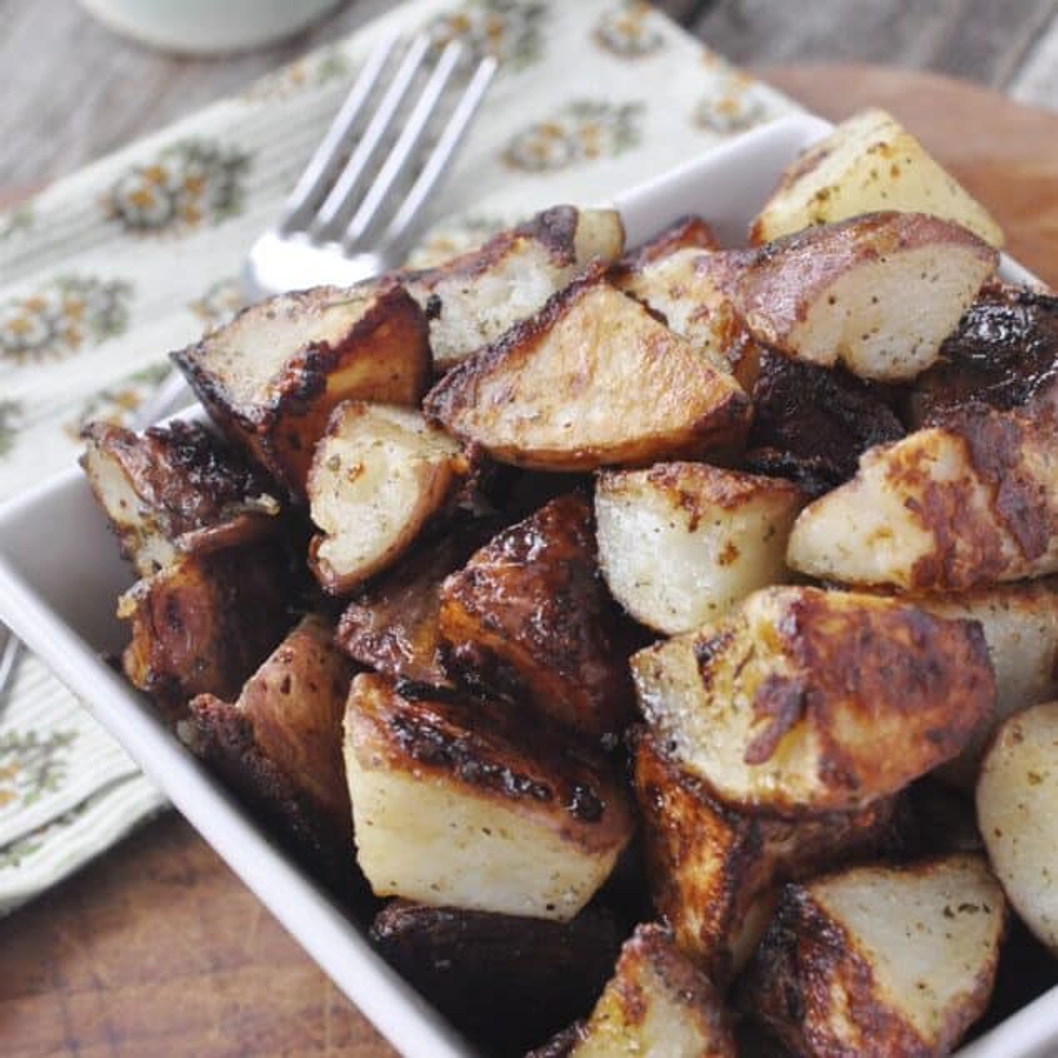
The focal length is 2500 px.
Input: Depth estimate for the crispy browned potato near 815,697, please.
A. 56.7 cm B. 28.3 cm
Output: B
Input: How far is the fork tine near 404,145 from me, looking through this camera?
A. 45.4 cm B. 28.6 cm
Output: A
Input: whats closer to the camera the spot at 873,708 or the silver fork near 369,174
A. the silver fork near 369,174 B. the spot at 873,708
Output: B
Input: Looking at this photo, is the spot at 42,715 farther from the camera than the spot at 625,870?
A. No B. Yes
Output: B
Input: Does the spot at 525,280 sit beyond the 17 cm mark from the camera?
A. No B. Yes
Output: B
